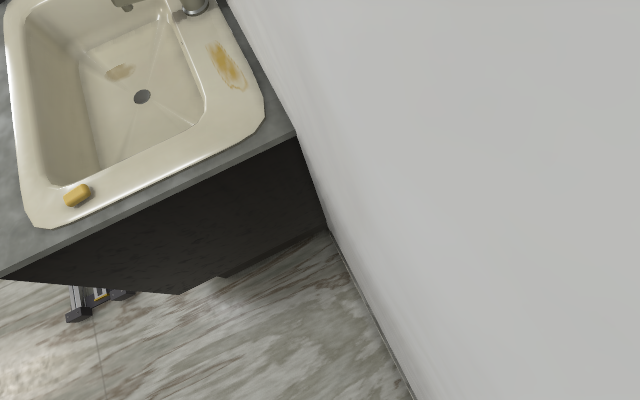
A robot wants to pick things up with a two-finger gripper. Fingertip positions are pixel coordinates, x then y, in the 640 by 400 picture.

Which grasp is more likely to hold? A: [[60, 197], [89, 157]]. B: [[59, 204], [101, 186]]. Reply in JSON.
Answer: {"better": "B", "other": "misses"}

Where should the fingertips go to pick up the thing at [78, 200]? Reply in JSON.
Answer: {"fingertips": [[64, 218], [93, 176]]}

